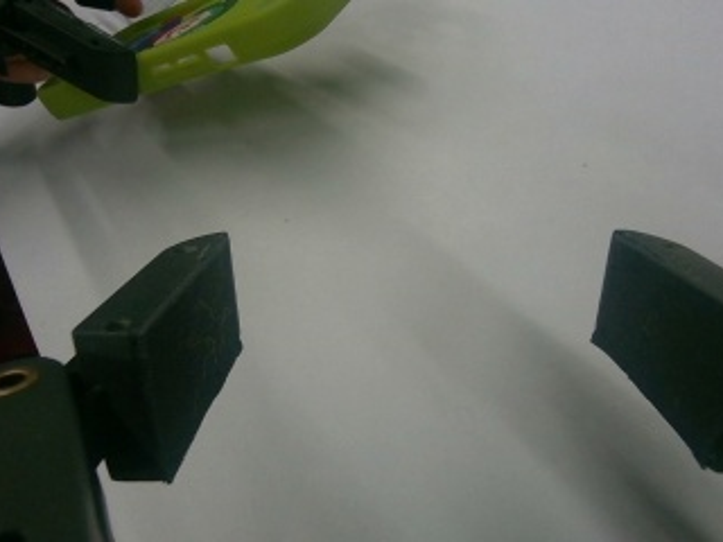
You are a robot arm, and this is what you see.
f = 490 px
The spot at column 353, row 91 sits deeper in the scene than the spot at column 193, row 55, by 48 mm.
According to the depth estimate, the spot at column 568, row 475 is 112 mm from the camera.
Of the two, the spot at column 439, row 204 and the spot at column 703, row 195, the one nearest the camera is the spot at column 703, row 195.
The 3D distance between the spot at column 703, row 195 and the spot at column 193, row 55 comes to 168 mm.
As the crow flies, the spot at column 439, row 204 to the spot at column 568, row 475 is 93 mm.
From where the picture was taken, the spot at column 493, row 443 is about 122 mm away.
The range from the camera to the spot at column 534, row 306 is 136 mm.
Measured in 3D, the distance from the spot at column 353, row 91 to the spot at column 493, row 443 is 162 mm.
